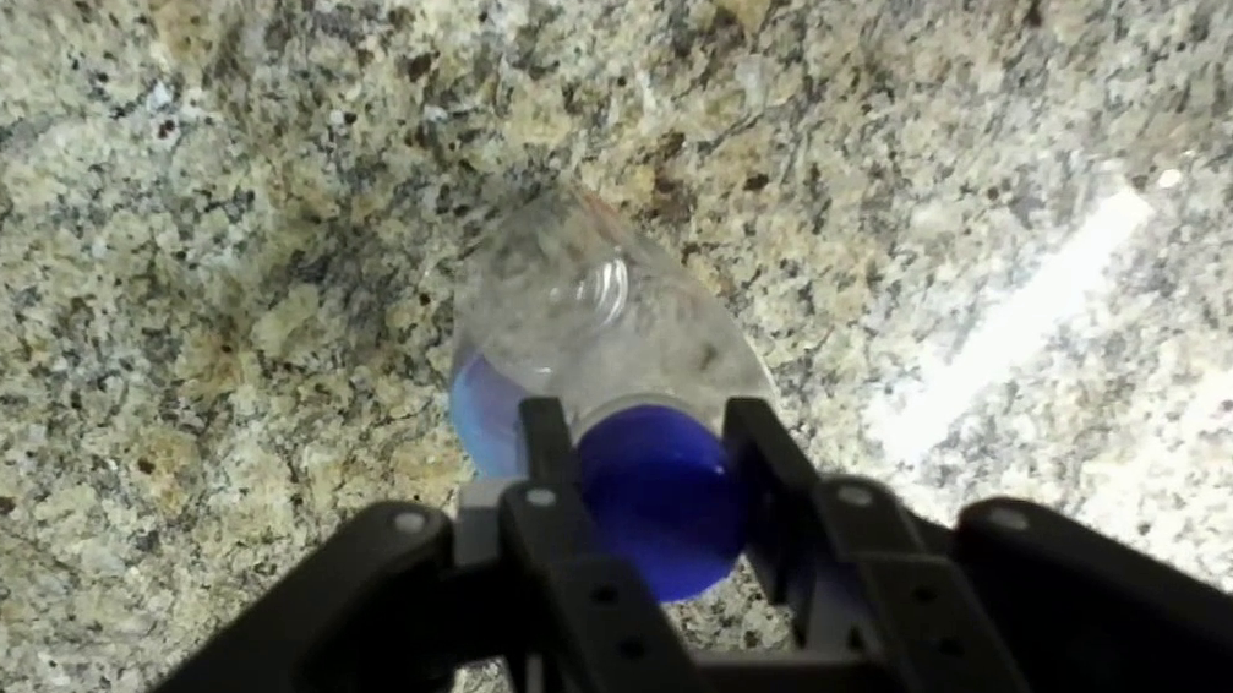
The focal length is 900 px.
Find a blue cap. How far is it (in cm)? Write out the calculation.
Pixel: (660, 490)
Endpoints: (627, 409), (701, 591)
Size in pixels = √((701 − 627)² + (591 − 409)²) = 196 px
Physical size ≈ 3.2 cm
Distance = focal length × physical size ÷ size in pixels = 900 × 3.2 ÷ 196 = 14.7 cm
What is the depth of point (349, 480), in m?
0.34
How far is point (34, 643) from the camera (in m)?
0.31
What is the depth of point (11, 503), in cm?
34.3
